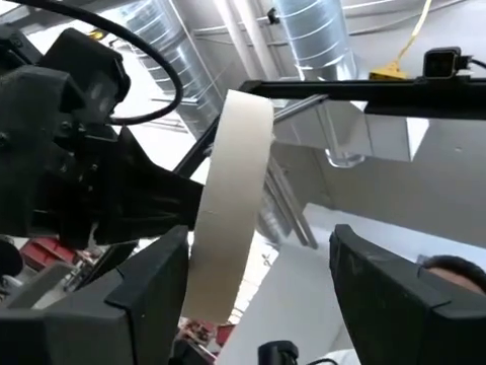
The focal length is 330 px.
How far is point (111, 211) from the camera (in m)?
0.163
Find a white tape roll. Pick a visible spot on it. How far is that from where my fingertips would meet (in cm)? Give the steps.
Where the fingertips would meet: pixel (261, 242), depth ≈ 11.0 cm
White tape roll: pixel (232, 196), depth ≈ 10.8 cm
Ahead = object depth − fingertip depth = 10.8 − 11.0 = -0.2 cm
Right of the fingertips ≈ -1.0 cm
Down from the fingertips ≈ -1.5 cm
Total distance = √(ahead² + right² + down²) = √((-0.2)² + (-1.0)² + (-1.5)²) = 1.8 cm
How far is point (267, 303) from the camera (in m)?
3.507
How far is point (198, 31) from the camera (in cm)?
251.3
